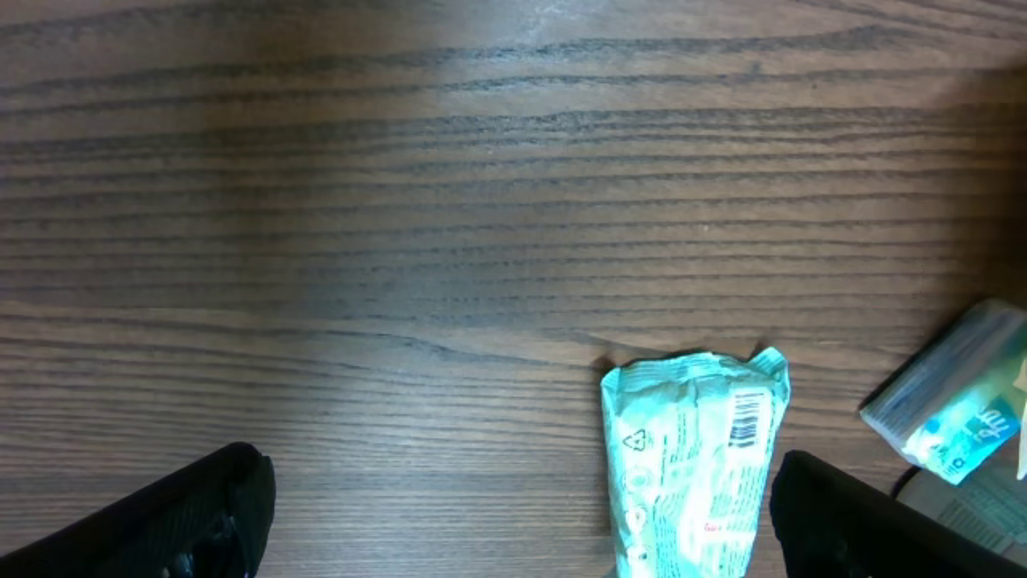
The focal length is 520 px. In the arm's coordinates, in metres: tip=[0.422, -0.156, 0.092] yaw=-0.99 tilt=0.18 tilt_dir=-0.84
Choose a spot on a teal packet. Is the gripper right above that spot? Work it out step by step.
Teal packet: at (694, 407)
Spot straight below the gripper: (464, 271)
Error right in the picture ~ 0.085 m
Error up in the picture ~ -0.053 m
Picture right, in the arm's axes = (cos(yaw), sin(yaw)) = (cos(-0.99), sin(-0.99)) = (0.549, -0.836)
Picture up, in the arm's axes = (-sin(yaw), cos(yaw)) = (0.836, 0.549)
Move = error right * picture right + error up * picture up = 0.085 * (0.549, -0.836) + (-0.053) * (0.836, 0.549) = (0.002, -0.100) m
New position = tip + move = (0.422, -0.156) + (0.002, -0.100) = (0.424, -0.256) m
Distance to move = sqrt(0.002**2 + (-0.100)**2) = 0.100 m
Lined up (within 0.02 m)? 0.100 >= 0.02, so no
